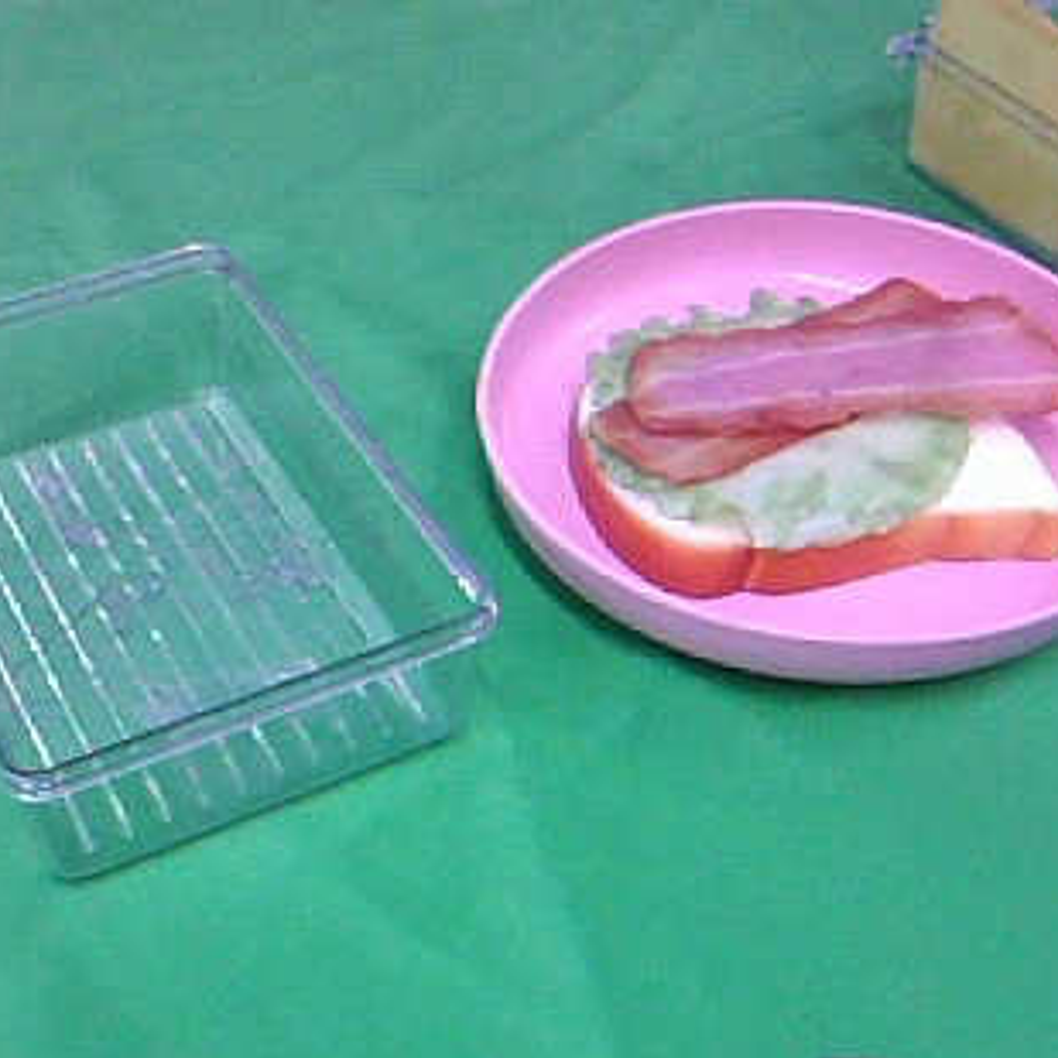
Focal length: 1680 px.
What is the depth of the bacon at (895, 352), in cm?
51.9
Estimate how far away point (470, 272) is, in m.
0.614
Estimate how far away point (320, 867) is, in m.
0.441
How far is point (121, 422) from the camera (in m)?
0.560
